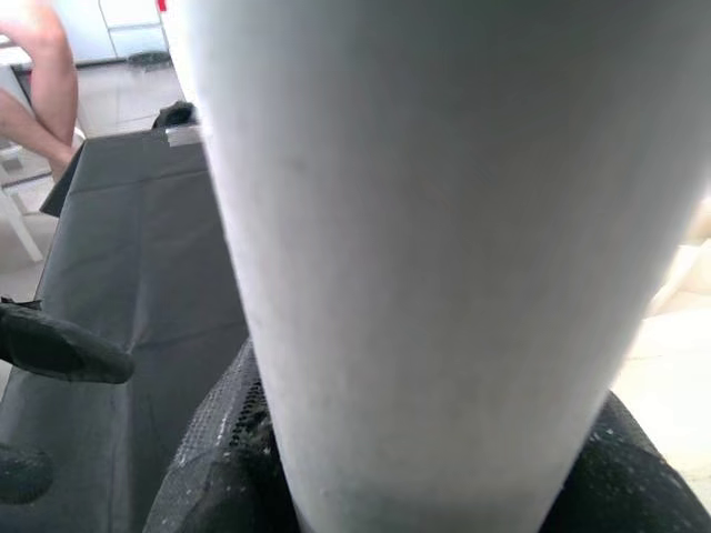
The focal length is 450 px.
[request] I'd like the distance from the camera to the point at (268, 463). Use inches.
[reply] Depth: 2.4 inches.
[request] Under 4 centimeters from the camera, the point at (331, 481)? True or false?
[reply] False.
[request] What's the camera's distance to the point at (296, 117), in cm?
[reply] About 4.3 centimeters from the camera.
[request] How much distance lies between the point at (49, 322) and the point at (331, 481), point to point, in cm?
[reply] It's about 17.8 centimeters.
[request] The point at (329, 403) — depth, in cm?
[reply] I'd say 5.7 centimeters.
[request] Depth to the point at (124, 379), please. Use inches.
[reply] It's about 7.9 inches away.
